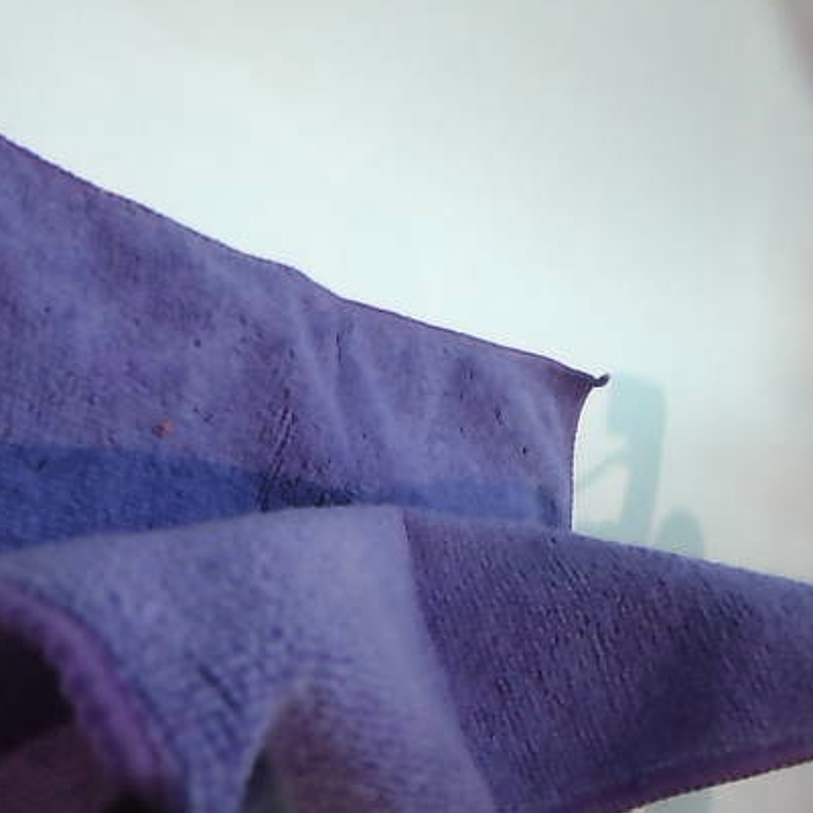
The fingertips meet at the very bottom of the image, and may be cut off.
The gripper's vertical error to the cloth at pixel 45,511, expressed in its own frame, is 2.2 centimetres down.
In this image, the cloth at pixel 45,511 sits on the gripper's left.
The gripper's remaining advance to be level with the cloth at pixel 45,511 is 7.9 centimetres.
